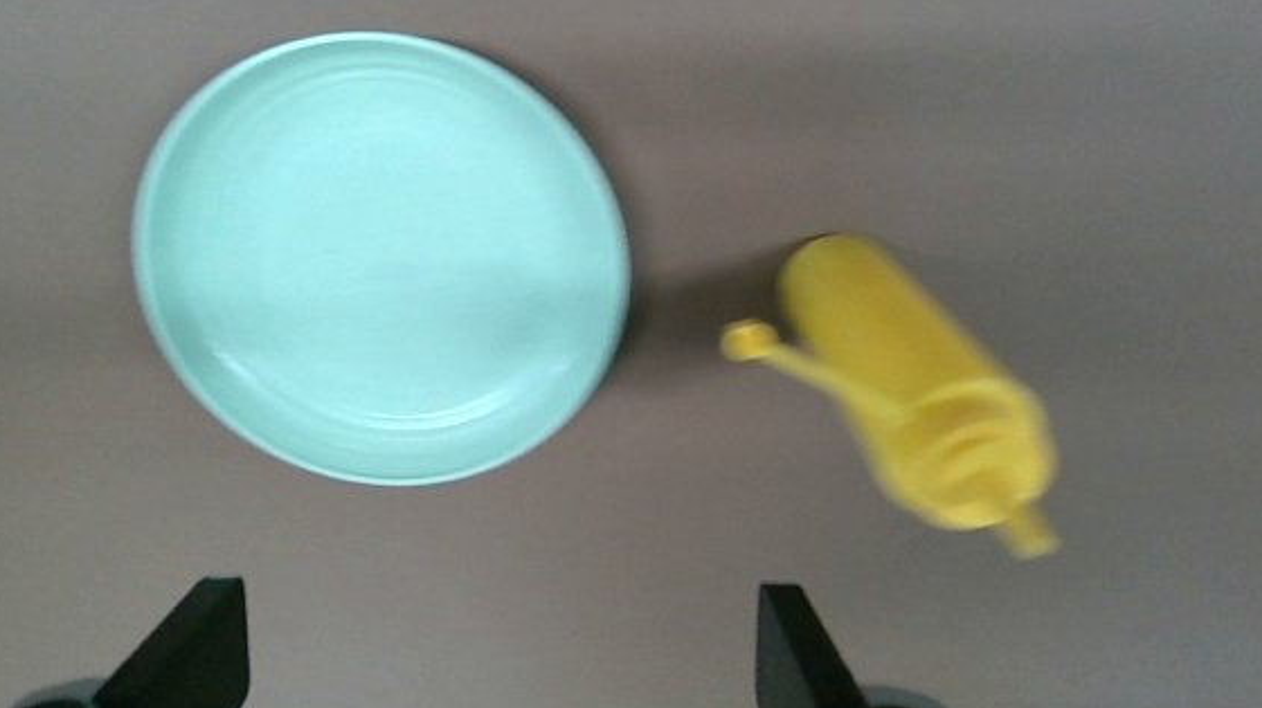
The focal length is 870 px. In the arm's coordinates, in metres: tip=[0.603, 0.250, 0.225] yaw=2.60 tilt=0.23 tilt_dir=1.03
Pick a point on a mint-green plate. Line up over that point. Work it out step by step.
Mint-green plate: at (383, 257)
Where the gripper would land: (536, 247)
Gap right in the image ≈ -0.066 m
Gap up in the image ≈ -0.003 m
Image right, in the arm's axes = (cos(yaw), sin(yaw)) = (cos(2.60), sin(2.60)) = (-0.857, 0.516)
Image up, in the arm's axes = (-sin(yaw), cos(yaw)) = (-0.516, -0.857)
Move = gap right × image right + gap up × image up = -0.066 × (-0.857, 0.516) + (-0.003) × (-0.516, -0.857) = (0.058, -0.031) m
New position = tip + move = (0.603, 0.250) + (0.058, -0.031) = (0.661, 0.219) m
Distance to move = √(0.058² + (-0.031)²) = 0.066 m
Lined up before moving (within 0.02 m)? 0.066 ≥ 0.02, so no
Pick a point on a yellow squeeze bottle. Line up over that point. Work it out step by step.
Yellow squeeze bottle: at (923, 385)
Where the gripper would land: (536, 247)
Gap right in the image ≈ 0.119 m
Gap up in the image ≈ -0.006 m
Image right, in the arm's axes = (cos(yaw), sin(yaw)) = (cos(2.60), sin(2.60)) = (-0.857, 0.516)
Image up, in the arm's axes = (-sin(yaw), cos(yaw)) = (-0.516, -0.857)
Move = gap right × image right + gap up × image up = 0.119 × (-0.857, 0.516) + (-0.006) × (-0.516, -0.857) = (-0.099, 0.067) m
New position = tip + move = (0.603, 0.250) + (-0.099, 0.067) = (0.504, 0.317) m
Distance to move = √((-0.099)² + 0.067²) = 0.120 m
Lined up before moving (within 0.02 m)? 0.120 ≥ 0.02, so no
